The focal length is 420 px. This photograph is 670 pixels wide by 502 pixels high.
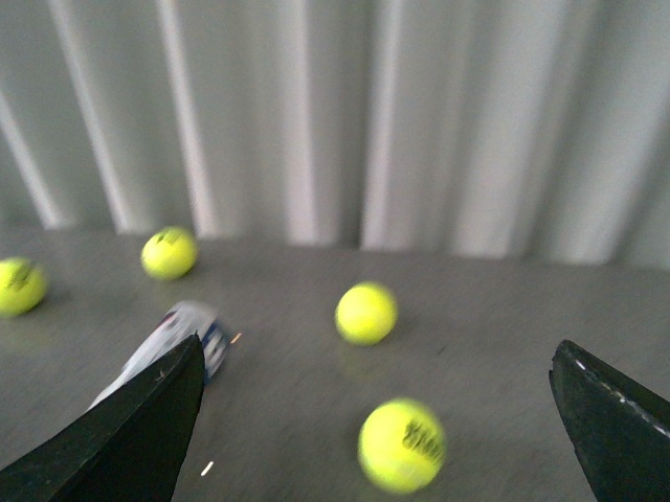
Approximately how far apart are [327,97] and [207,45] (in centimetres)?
17.3

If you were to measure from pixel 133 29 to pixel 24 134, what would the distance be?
0.817ft

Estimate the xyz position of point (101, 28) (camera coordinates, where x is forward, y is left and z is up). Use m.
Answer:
(0.551, 0.313, 0.304)

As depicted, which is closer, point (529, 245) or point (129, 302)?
point (129, 302)

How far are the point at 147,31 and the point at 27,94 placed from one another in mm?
218

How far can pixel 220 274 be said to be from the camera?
620 millimetres

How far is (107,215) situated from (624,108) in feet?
2.715

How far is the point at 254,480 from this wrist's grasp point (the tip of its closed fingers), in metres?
0.310

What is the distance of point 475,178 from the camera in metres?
0.630

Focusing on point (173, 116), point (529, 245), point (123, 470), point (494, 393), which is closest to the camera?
point (123, 470)

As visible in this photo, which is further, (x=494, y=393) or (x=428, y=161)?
(x=428, y=161)

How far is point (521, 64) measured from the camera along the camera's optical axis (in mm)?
524

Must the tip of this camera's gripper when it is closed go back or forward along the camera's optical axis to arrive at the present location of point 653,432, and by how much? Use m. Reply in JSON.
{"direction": "back", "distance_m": 0.029}

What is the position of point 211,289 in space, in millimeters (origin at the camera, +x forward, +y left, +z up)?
(588, 174, -47)

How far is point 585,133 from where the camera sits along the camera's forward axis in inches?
23.30

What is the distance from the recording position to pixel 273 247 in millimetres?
696

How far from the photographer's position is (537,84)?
53.2 centimetres

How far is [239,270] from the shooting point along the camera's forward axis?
0.633 m

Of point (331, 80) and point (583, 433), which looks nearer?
point (583, 433)

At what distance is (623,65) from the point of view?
1.735 ft

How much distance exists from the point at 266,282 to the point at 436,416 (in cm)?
30.3

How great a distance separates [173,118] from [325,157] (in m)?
0.239

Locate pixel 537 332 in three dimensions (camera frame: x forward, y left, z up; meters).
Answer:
(0.521, -0.254, -0.096)

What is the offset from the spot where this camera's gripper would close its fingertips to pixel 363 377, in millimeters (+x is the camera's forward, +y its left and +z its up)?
(352, -23, -109)

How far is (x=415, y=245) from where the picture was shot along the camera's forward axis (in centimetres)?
72.0

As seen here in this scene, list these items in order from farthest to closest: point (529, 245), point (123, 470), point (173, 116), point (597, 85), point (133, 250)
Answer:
point (529, 245) > point (133, 250) > point (173, 116) > point (597, 85) > point (123, 470)

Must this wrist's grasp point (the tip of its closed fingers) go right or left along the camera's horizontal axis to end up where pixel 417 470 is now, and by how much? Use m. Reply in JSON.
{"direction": "right", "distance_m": 0.055}
